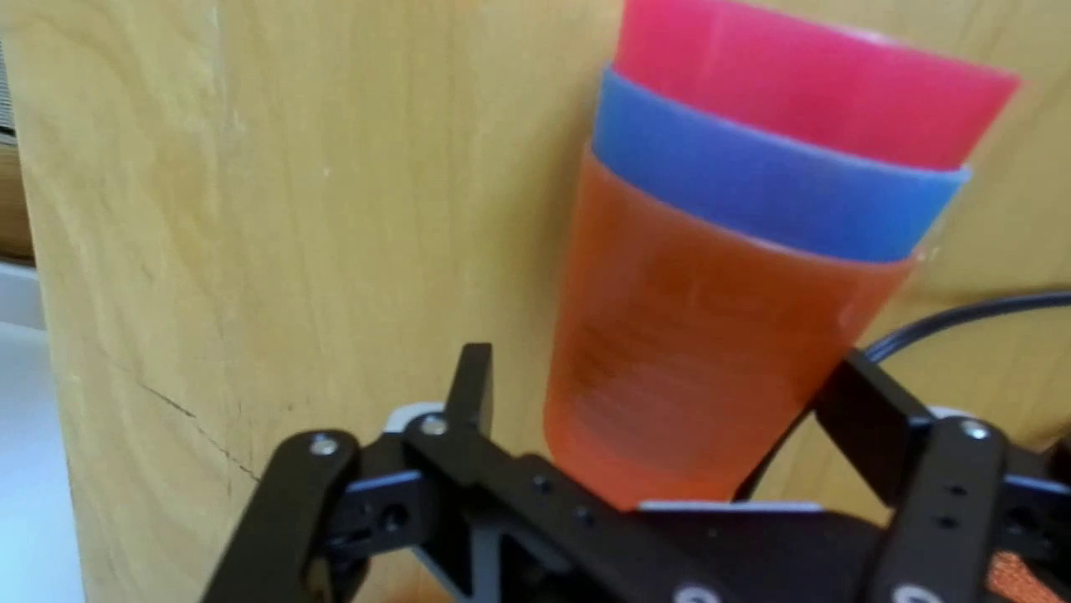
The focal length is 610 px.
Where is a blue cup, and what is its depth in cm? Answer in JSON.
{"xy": [834, 203], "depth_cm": 12.3}
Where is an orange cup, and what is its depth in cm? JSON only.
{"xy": [712, 319], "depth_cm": 13.9}
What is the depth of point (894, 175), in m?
0.124
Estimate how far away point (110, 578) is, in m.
0.260
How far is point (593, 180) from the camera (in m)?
0.151
